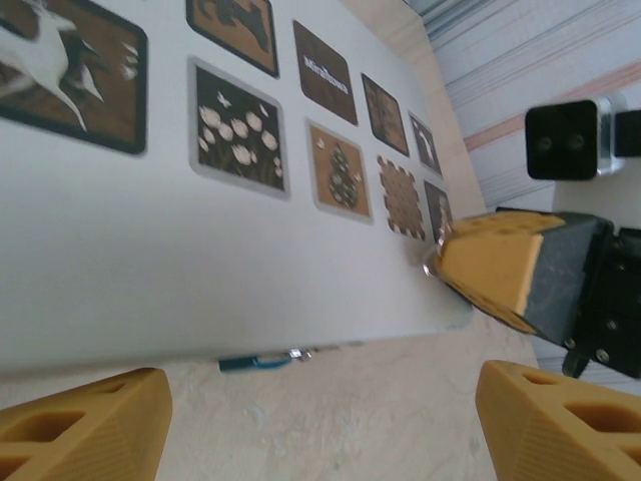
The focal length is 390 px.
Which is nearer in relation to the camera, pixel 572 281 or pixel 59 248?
pixel 59 248

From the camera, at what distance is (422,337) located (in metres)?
0.354

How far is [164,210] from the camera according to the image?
0.094m

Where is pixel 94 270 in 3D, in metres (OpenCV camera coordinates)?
(-0.045, 0.007, 0.079)

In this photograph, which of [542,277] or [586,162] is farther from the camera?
[586,162]

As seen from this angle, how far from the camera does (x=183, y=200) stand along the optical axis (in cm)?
9.9

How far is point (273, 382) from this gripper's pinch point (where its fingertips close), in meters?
0.128

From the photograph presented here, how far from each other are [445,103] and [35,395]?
2.126ft

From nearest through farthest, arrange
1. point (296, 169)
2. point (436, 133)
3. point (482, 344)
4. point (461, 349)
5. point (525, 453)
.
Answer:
point (525, 453) → point (296, 169) → point (461, 349) → point (482, 344) → point (436, 133)

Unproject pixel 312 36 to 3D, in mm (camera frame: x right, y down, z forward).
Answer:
(-2, -90, 174)

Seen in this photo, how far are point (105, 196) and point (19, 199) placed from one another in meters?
0.016

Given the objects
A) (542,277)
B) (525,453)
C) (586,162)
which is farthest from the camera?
(586,162)

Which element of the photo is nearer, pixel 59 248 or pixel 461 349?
pixel 59 248

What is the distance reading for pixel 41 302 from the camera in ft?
0.231

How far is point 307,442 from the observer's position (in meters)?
0.217

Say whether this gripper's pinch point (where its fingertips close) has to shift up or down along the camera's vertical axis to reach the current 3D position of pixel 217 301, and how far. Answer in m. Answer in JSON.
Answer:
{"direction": "up", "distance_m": 0.018}

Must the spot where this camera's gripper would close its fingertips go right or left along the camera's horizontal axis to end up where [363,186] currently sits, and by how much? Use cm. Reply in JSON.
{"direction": "right", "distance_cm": 2.0}

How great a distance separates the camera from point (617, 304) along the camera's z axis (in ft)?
0.590

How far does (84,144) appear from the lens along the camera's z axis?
0.275ft

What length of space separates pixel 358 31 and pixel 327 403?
21.7 centimetres

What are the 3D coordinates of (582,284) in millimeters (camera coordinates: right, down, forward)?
(129, 22, 187)

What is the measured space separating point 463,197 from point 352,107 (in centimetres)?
42.8

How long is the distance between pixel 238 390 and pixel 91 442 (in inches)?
5.36

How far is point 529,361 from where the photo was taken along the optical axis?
58.9 centimetres

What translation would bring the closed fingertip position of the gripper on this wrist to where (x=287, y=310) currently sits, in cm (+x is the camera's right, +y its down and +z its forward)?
(-0.9, -1.3, 2.3)

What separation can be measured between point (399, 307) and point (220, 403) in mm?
96

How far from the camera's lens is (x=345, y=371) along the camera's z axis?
25.9 cm
